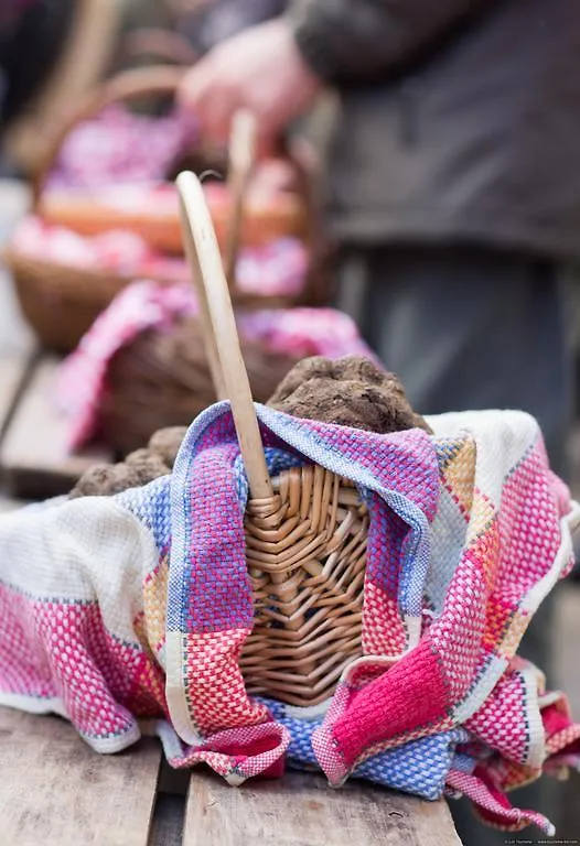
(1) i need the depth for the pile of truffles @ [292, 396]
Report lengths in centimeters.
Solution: 88.4 centimeters.
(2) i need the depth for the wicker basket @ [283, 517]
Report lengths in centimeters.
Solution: 83.2 centimeters.
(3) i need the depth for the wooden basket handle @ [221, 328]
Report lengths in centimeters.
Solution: 82.0 centimeters.
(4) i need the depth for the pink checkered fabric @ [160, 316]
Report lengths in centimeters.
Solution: 134.4 centimeters.
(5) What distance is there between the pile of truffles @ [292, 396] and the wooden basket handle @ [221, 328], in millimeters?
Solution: 80 millimeters.
